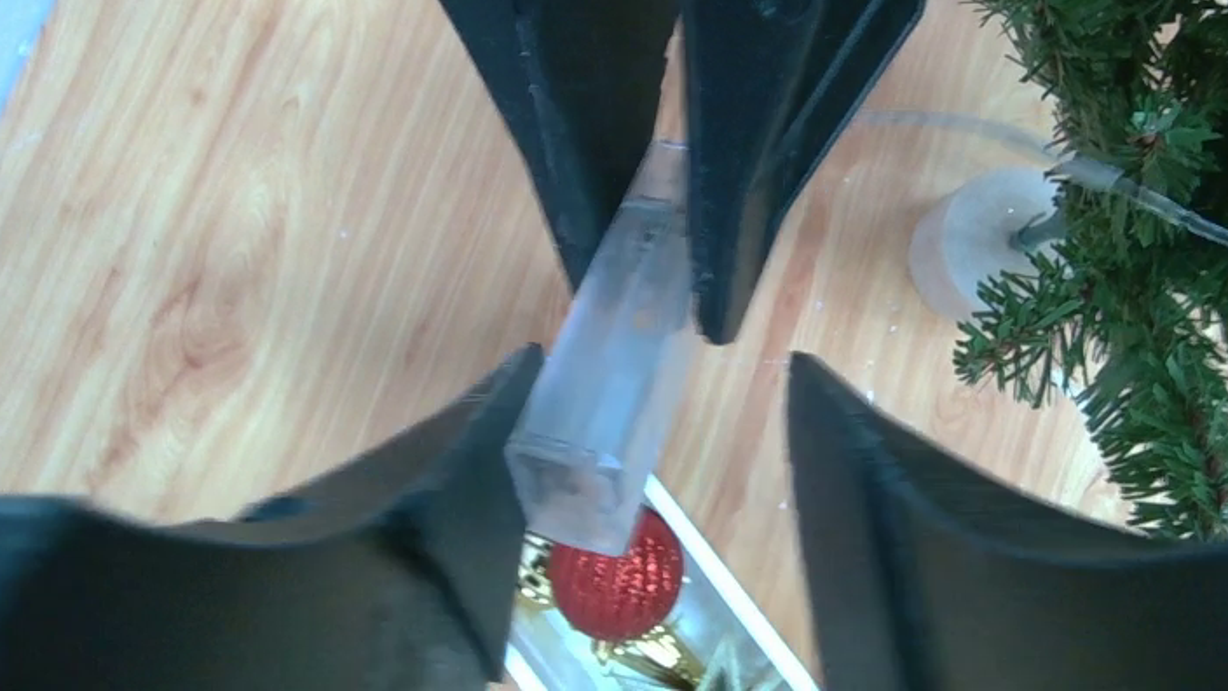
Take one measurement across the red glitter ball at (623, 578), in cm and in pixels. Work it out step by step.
Actual size ≈ 5.5 cm
Endpoints: (558, 606), (682, 555)
Size in the image = √((682 − 558)² + (606 − 555)²) = 134 px
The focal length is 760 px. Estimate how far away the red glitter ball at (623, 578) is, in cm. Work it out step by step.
Depth = focal length × actual size ÷ size in the image = 760 × 5.5 ÷ 134 = 31.2 cm
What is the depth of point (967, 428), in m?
0.389
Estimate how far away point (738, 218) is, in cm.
12.2
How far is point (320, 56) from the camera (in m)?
0.411
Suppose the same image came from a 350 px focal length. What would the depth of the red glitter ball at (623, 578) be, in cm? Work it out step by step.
Depth = focal length × actual size ÷ size in the image = 350 × 5.5 ÷ 134 = 14.4 cm
